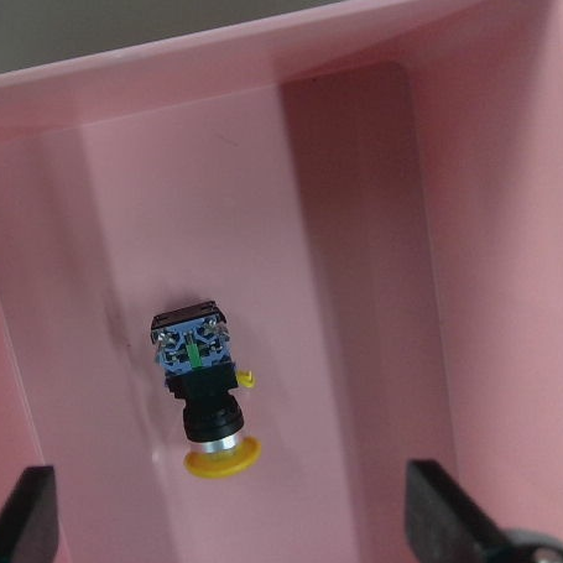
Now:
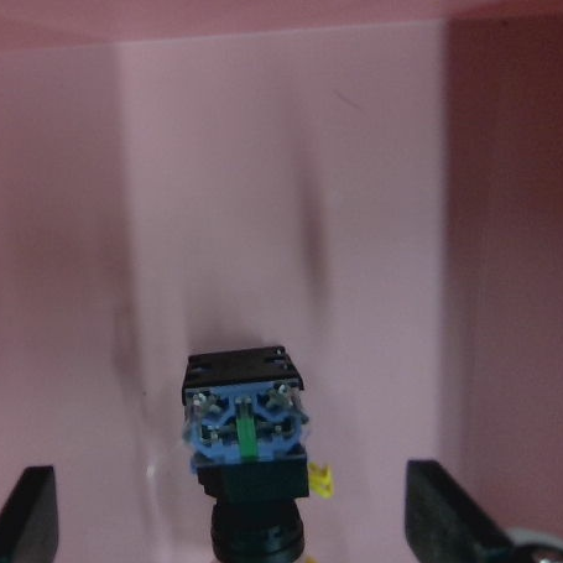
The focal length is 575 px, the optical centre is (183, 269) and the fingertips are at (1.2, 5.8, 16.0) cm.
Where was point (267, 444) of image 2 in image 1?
[207, 358]
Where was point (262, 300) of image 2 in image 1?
[196, 273]
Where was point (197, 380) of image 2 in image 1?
[157, 324]
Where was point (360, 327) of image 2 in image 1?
[261, 281]
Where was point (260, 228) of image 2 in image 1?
[187, 228]
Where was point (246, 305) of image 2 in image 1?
[186, 278]
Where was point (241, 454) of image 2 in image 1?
[192, 366]
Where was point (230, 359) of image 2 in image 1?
[180, 312]
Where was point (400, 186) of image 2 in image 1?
[268, 188]
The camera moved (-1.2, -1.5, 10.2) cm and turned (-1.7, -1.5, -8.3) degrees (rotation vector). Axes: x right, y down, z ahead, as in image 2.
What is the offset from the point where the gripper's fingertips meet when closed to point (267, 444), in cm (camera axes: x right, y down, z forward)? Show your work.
Match in image 1: (207, 358)
Lens distortion: small
With the camera's turn undone = (207, 358) rotated by (1.7, 1.5, 8.3) degrees = (210, 344)
Shift in y = 344 - 444 = -100 px
Pixels from centre = 344 - 269 = 75 px
Depth = (focal length * move down - pixels from centre * move ahead) / shift = (575 * (-1.5) - 75 * 10.2) / (-100) = (-862.5 - 765) / (-100) = -1627.5 / (-100) = 16.3 cm
Right of the camera = (x - centre x) * depth / focal length = (267 - 183) * 16.3 / 575 = 2.4 cm
Down from the camera = (y - centre y) * depth / focal length = (444 - 269) * 16.3 / 575 = 5.0 cm
Offset = (right, down, depth) - fingertips = (2.4, 5.0, 16.3) - (1.2, 5.8, 16.0) = (1.2, -0.8, 0.3) cm
Between the fingers? yes
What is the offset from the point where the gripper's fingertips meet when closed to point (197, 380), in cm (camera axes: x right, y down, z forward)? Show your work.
Match in image 1: (157, 324)
Lens distortion: small
With the camera's turn undone = (157, 324) rotated by (1.7, 1.5, 8.3) degrees = (166, 304)
Shift in y = 304 - 380 = -76 px
Pixels from centre = 304 - 269 = 35 px
Depth = (focal length * move down - pixels from centre * move ahead) / shift = (575 * (-1.5) - 35 * 10.2) / (-76) = (-862.5 - 357) / (-76) = -1219.5 / (-76) = 16.0 cm
Right of the camera = (x - centre x) * depth / focal length = (197 - 183) * 16.0 / 575 = 0.4 cm
Down from the camera = (y - centre y) * depth / focal length = (380 - 269) * 16.0 / 575 = 3.1 cm
Offset = (right, down, depth) - fingertips = (0.4, 3.1, 16.0) - (1.2, 5.8, 16.0) = (-0.8, -2.7, 0.0) cm
Between the fingers? no
